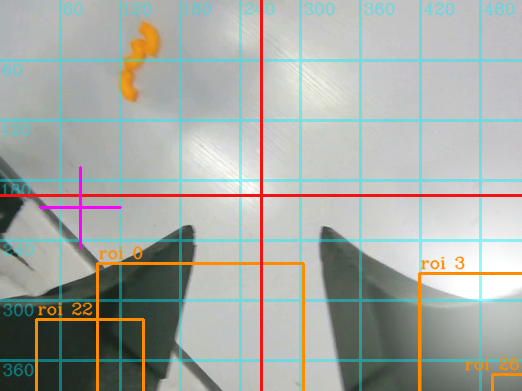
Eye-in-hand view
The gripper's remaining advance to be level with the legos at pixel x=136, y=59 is 31.5cm.
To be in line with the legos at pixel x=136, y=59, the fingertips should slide 16.7cm left.
